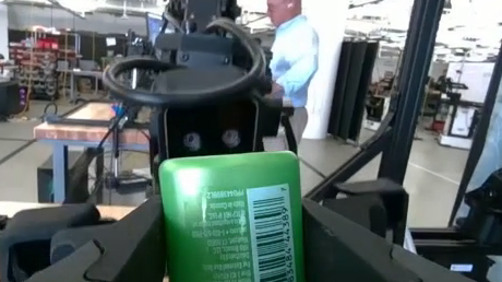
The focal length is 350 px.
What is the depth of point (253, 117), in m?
0.170
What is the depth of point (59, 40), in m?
4.869
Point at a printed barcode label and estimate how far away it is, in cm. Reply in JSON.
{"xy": [269, 198], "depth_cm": 9.1}
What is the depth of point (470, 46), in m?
4.887
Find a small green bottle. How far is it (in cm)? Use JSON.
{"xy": [230, 194], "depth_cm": 9.0}
